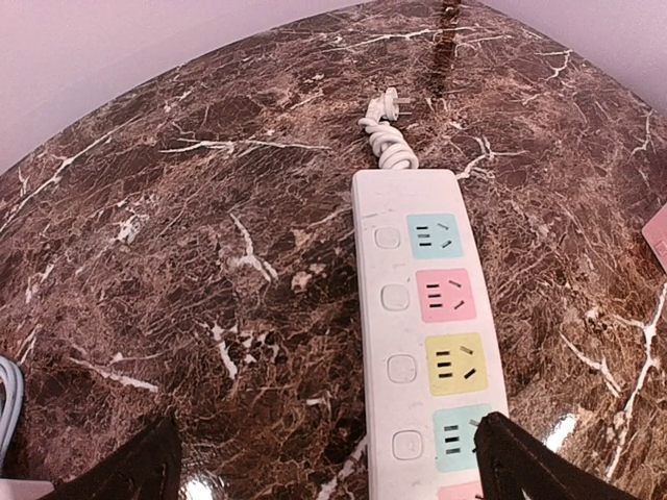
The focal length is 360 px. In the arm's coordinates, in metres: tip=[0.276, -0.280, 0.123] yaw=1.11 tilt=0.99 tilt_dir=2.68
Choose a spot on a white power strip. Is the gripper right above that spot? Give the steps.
White power strip: at (431, 356)
Spot straight below the gripper: (334, 448)
Error right in the picture ~ 0.054 m
Error up in the picture ~ 0.046 m
Picture right, in the arm's axes = (cos(yaw), sin(yaw)) = (cos(1.11), sin(1.11)) = (0.445, 0.896)
Picture up, in the arm's axes = (-sin(yaw), cos(yaw)) = (-0.896, 0.445)
Move = error right * picture right + error up * picture up = 0.054 * (0.445, 0.896) + 0.046 * (-0.896, 0.445) = (-0.017, 0.069) m
New position = tip + move = (0.276, -0.280) + (-0.017, 0.069) = (0.259, -0.211) m
Distance to move = sqrt((-0.017)**2 + 0.069**2) = 0.071 m
Lined up (within 0.02 m)? 0.071 >= 0.02, so no
